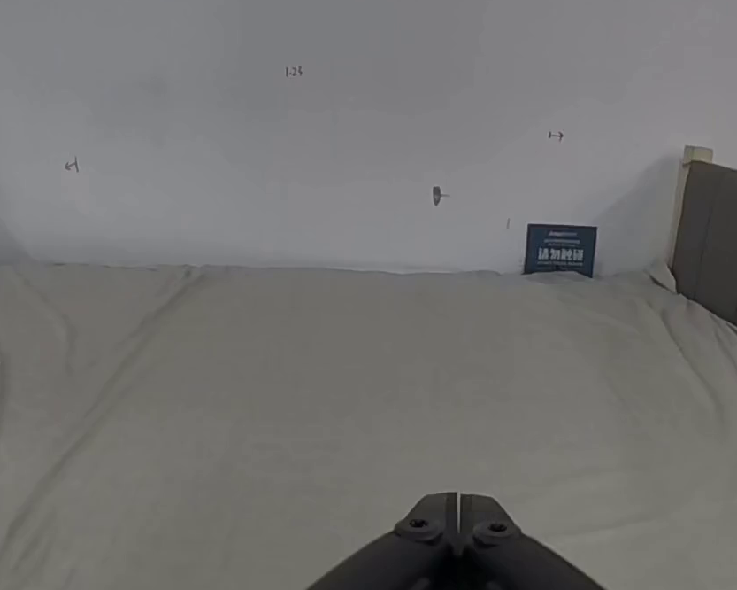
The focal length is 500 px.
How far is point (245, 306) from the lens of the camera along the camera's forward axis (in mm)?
960

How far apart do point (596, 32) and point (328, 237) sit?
0.80 metres

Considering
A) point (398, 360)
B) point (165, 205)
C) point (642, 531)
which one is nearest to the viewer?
point (642, 531)

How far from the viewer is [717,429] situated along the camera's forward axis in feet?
1.66

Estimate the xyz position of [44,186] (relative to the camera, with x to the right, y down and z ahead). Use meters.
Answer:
(-0.932, -0.294, 1.240)

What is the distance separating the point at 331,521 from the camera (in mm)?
465

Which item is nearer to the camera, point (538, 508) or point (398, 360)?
point (538, 508)

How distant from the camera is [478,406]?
24.75 inches

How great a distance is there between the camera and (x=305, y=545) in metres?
0.44

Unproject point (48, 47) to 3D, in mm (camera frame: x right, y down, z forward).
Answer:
(-902, -649, 1103)

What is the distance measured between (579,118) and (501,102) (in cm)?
19.0

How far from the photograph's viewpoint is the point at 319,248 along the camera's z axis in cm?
121.9

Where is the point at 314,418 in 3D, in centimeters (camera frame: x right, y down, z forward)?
(-7.1, 15.5, 62.5)

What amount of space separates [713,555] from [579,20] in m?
1.09

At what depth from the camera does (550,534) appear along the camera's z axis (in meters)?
0.42

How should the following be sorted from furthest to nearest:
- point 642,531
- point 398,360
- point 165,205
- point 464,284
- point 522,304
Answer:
point 165,205
point 464,284
point 522,304
point 398,360
point 642,531

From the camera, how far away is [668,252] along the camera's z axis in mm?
1068

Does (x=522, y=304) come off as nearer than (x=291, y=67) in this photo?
Yes

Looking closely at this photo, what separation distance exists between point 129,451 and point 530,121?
3.337 ft

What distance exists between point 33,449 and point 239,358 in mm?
338

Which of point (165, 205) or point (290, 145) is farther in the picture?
point (165, 205)

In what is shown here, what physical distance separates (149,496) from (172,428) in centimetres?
12.2

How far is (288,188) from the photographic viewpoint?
1.18 m
